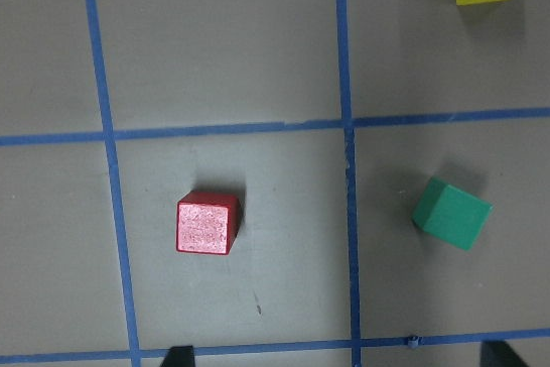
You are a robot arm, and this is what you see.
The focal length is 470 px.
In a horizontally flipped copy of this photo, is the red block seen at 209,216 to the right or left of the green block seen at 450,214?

right

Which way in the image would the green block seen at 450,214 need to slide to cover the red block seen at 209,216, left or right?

left

